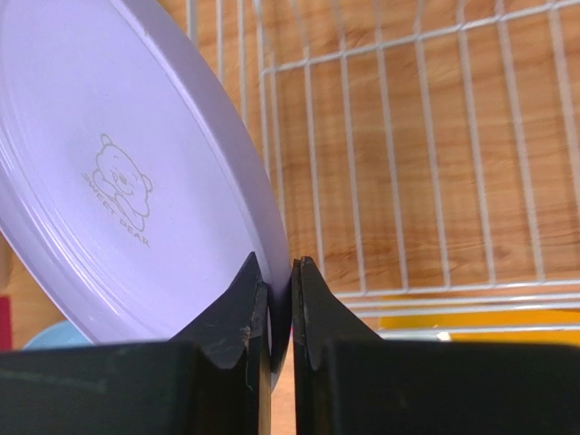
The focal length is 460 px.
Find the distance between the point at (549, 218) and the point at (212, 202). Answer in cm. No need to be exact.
27 cm
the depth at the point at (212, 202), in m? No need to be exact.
0.15 m
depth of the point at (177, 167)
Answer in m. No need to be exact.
0.16 m
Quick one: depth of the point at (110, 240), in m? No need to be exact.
0.22 m
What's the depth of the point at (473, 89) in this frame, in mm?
347 mm
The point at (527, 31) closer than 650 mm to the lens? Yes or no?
yes
